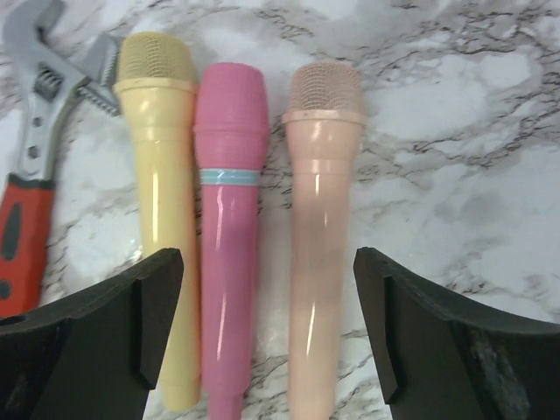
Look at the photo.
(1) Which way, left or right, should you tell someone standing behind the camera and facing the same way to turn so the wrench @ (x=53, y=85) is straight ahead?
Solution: Left
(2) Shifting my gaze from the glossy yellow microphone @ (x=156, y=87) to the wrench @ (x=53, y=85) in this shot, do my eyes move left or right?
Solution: Left
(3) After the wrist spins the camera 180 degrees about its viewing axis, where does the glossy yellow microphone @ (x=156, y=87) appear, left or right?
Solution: Right
